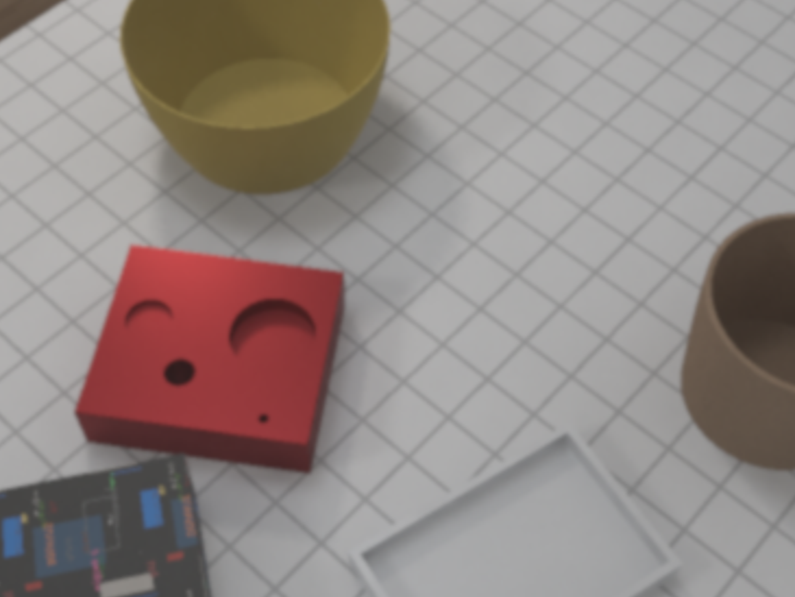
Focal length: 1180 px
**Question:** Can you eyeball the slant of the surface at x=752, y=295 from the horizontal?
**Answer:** 85 degrees

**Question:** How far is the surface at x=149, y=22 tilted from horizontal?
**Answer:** 81 degrees

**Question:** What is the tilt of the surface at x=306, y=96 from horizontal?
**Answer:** 0 degrees

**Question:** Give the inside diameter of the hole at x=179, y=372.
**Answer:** 0.6 inches

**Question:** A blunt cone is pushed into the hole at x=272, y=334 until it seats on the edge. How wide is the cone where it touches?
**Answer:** 1.8 inches

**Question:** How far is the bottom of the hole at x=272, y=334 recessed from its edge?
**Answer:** 0.4 inches

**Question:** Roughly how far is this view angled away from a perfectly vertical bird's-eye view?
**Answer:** 34 degrees

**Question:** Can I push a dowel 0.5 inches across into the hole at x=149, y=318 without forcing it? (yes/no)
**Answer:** yes

